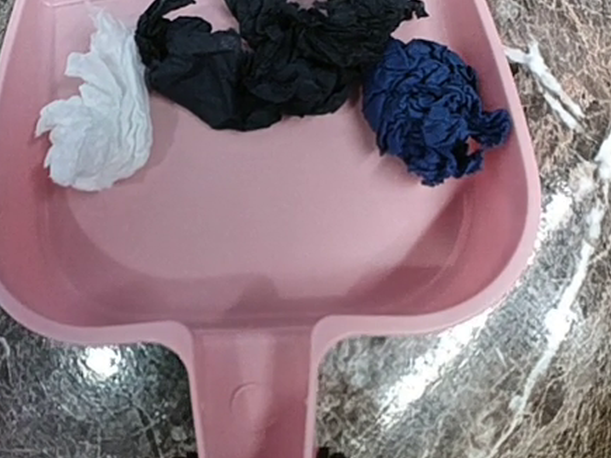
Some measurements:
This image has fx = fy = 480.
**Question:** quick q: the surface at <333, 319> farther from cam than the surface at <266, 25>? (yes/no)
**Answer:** No.

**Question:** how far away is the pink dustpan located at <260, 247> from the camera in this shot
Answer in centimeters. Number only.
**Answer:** 13.0

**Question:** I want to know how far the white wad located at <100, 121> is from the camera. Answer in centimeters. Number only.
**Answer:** 11.9

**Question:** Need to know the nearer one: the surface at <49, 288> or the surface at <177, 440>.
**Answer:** surface at <49, 288>

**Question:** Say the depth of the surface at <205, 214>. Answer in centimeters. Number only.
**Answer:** 13.1

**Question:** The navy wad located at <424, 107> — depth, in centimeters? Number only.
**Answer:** 11.7

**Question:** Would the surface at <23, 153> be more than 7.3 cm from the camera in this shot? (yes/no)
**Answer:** Yes.

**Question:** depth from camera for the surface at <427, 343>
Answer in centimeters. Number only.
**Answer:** 13.6

